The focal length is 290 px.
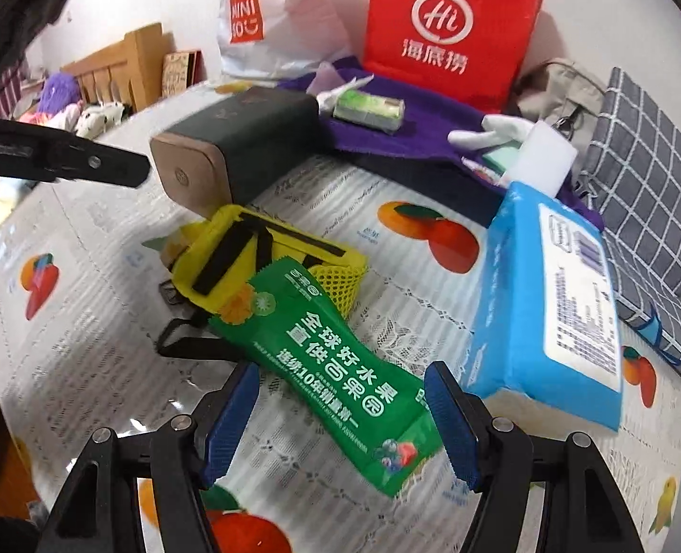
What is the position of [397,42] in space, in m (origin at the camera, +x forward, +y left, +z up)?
(0.321, -0.082, 0.342)

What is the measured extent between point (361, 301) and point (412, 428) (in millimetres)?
80

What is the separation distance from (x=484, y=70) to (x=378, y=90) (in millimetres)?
156

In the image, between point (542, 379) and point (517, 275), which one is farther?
point (517, 275)

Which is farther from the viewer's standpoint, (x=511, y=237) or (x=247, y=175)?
(x=247, y=175)

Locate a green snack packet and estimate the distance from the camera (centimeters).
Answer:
(331, 370), 12.8 centimeters

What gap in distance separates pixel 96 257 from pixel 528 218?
0.306m

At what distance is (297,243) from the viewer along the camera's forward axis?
0.567 feet

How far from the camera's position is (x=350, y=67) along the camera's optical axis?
1.231 feet

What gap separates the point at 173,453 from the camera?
0.056 metres

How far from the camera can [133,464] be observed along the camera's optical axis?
55 millimetres

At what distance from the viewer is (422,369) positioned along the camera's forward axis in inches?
5.97

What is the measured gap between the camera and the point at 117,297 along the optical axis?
0.155 m

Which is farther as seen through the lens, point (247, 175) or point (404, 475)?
point (247, 175)

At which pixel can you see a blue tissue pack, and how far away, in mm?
(550, 308), 111 mm

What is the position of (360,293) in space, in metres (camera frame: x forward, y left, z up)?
(0.177, -0.012, -0.010)

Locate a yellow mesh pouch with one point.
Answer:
[260, 256]

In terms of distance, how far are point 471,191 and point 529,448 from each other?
0.199 m

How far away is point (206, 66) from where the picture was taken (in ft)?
2.019

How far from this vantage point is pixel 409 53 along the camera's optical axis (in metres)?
0.324
